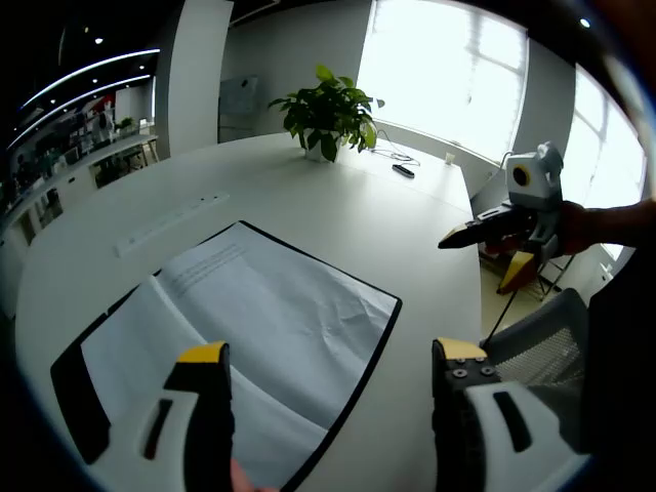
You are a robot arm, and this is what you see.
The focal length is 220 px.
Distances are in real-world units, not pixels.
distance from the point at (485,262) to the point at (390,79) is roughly 84.5 inches
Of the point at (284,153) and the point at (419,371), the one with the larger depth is the point at (284,153).
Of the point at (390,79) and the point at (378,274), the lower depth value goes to the point at (378,274).
